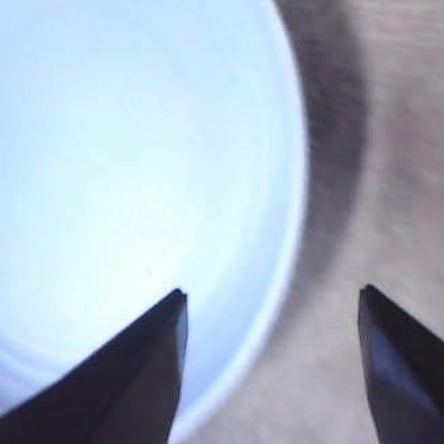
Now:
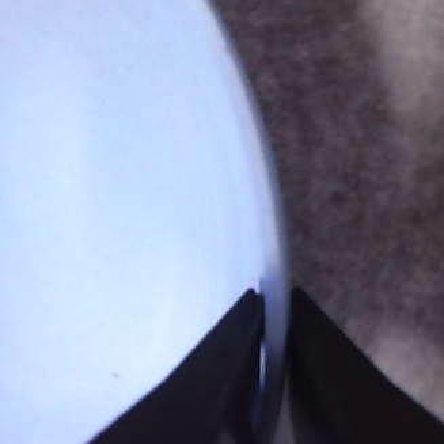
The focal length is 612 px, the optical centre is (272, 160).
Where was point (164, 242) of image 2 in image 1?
[186, 165]
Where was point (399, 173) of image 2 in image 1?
[354, 110]
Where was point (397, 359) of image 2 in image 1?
[347, 236]
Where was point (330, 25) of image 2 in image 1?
[313, 17]
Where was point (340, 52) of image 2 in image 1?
[319, 34]
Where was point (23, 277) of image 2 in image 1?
[62, 202]
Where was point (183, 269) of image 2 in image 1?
[199, 183]
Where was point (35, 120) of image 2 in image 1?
[89, 80]
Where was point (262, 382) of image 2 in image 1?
on the gripper
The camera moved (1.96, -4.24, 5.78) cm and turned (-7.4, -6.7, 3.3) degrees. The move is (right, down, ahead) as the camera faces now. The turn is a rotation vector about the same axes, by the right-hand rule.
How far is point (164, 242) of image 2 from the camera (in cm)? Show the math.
Same point in image 1: (186, 165)
Lens distortion: small
With the camera's turn undone = (186, 165) rotated by (7.4, 6.7, -3.3) degrees = (256, 89)
Parallax in y = 89 - 242 = -153 px
Pixels from centre = 89 - 160 = -71 px
Depth = (focal length * move down - pixels from centre * move ahead) / parallax = (612 * (-4.24) - (-71) * 5.78) / (-153) = (-2594.88 - (-410.38)) / (-153) = -2184.5 / (-153) = 14.3 cm
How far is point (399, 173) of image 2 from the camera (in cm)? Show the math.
Same point in image 1: (354, 110)
Lens distortion: small
With the camera's turn undone = (354, 110) rotated by (7.4, 6.7, -3.3) degrees = (425, 20)
Parallax in y = 20 - 173 = -153 px
Pixels from centre = 20 - 160 = -140 px
Depth = (focal length * move down - pixels from centre * move ahead) / parallax = (612 * (-4.24) - (-140) * 5.78) / (-153) = (-2594.88 - (-809.2)) / (-153) = -1785.68 / (-153) = 11.7 cm
